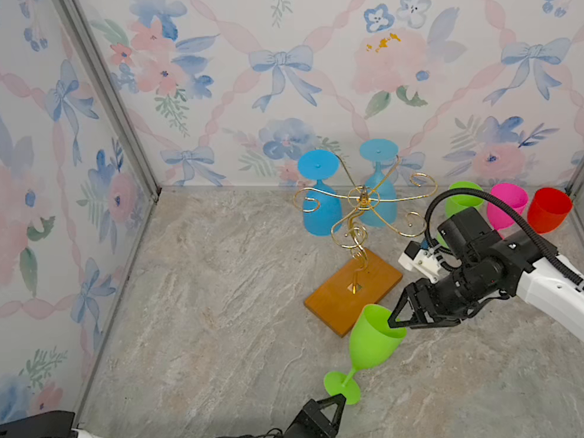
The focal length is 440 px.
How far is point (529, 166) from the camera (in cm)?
122.1
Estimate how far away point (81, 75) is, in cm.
93.9
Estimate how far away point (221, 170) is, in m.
1.225
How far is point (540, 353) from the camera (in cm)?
93.7
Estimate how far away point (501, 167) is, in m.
1.221
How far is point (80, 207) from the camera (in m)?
0.928
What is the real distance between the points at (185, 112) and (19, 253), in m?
0.500
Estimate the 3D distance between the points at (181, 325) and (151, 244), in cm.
26.2
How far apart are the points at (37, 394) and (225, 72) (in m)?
0.745
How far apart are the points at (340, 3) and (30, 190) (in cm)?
67.9
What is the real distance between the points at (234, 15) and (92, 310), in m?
0.712
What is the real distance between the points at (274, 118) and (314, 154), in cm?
33.9
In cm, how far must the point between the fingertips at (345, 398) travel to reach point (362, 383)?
12.5
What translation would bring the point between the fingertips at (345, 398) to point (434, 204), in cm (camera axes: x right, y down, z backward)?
14.3, -33.6, 6.7
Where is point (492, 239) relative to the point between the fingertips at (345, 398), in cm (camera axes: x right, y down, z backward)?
21.5, -28.1, 13.0
